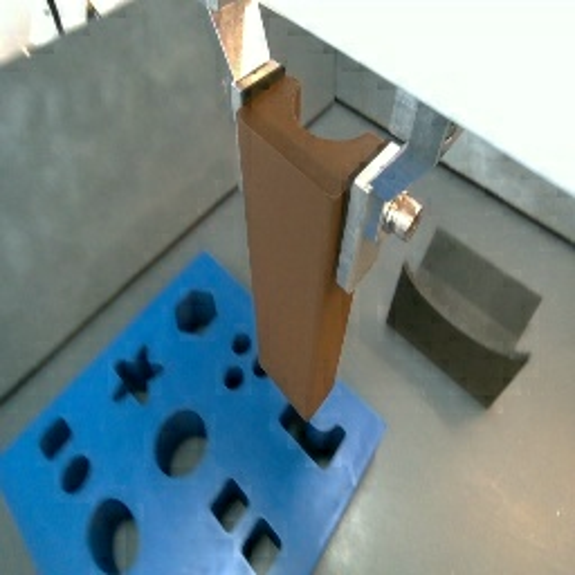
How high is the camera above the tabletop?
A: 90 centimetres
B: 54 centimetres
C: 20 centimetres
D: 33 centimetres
D
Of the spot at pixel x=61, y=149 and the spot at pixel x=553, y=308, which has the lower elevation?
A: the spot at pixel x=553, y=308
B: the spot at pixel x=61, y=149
A
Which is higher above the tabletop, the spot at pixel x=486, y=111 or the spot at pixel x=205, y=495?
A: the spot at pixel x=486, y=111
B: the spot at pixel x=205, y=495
A
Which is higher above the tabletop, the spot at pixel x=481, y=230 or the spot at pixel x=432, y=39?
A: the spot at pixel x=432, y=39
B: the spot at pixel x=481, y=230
A
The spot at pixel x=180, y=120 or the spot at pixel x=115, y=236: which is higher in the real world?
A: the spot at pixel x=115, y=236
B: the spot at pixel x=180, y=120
B
